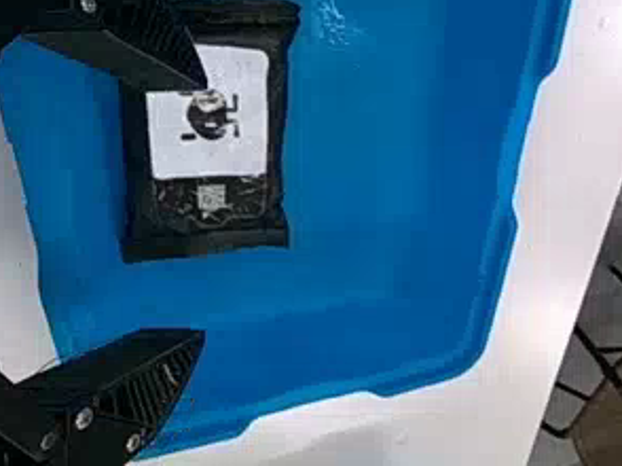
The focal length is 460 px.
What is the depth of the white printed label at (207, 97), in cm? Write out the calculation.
Real size ≈ 6.5 cm
Edges: (207, 45), (207, 176)
Apparent size = 176 - 45 = 131 px
Depth = focal length × real size / apparent size = 460 × 6.5 / 131 = 22.8 cm
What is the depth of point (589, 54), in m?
0.34
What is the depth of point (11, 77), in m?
0.20
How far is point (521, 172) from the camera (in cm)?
36.3
